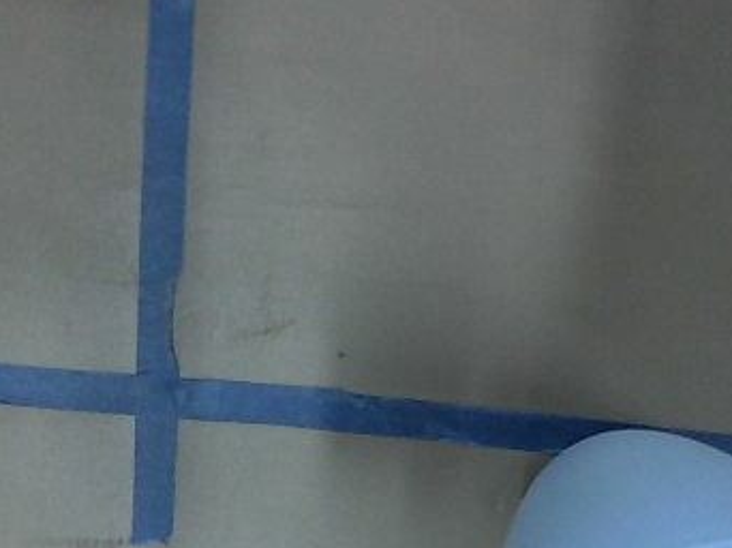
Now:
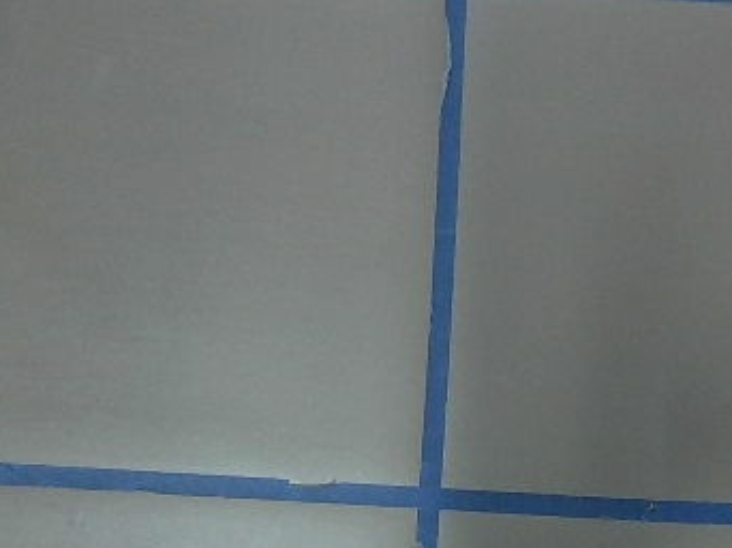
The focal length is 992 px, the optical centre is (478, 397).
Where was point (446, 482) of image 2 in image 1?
out of view
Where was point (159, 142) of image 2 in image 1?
out of view
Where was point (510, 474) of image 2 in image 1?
out of view
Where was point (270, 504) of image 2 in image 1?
out of view
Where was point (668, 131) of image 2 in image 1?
out of view
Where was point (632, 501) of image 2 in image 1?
out of view
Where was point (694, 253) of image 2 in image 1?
out of view
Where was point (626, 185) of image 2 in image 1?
out of view
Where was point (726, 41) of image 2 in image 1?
out of view
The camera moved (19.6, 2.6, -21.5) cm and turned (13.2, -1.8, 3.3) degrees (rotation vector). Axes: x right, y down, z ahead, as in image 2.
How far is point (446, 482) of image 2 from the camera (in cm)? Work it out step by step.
Same point in image 1: out of view, so can't triangulate
Depth by eye ~ 45.5 cm
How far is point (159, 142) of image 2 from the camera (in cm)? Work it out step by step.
Same point in image 1: out of view, so can't triangulate
Depth by eye ~ 45.3 cm
